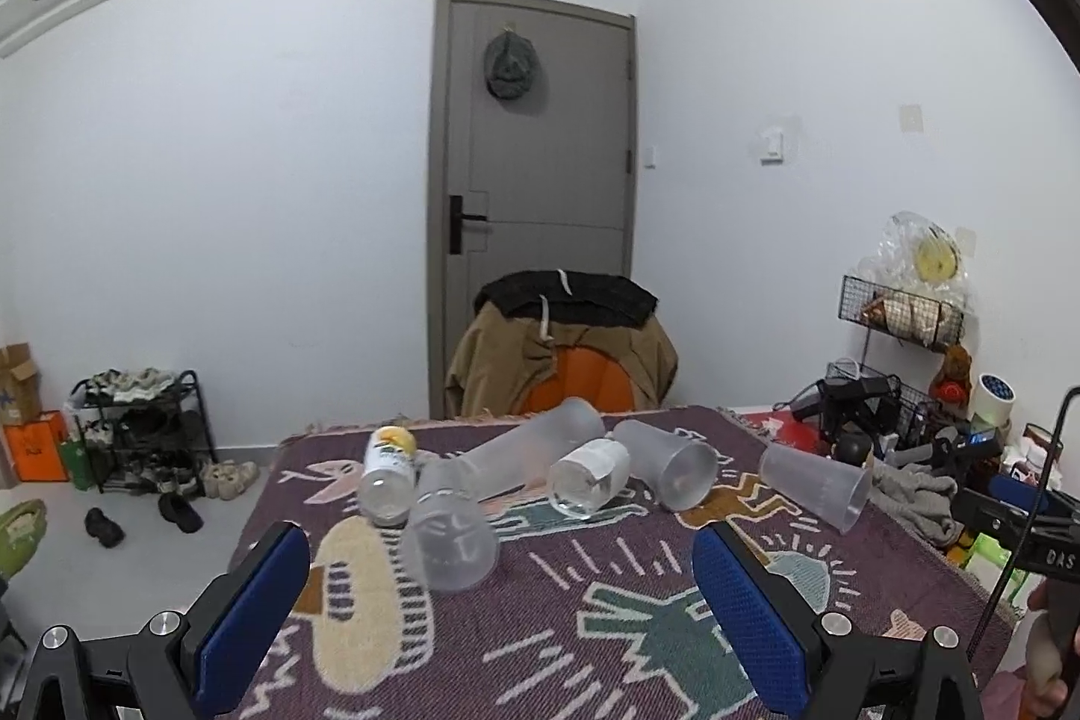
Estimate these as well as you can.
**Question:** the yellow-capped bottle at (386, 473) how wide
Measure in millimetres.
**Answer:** A grasp on the yellow-capped bottle at (386, 473) requires a jaw opening of about 58 mm.

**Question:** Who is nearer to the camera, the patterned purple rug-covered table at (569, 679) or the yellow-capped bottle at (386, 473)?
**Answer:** For the patterned purple rug-covered table at (569, 679) versus the yellow-capped bottle at (386, 473), closer to the camera is the patterned purple rug-covered table.

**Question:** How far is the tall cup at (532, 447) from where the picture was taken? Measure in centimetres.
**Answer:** In this image, the depth of the tall cup at (532, 447) is roughly 54.5 cm.

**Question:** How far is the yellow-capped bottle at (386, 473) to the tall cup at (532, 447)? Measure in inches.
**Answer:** Measured in 3D, the distance from the yellow-capped bottle at (386, 473) to the tall cup at (532, 447) is 7.0 in.

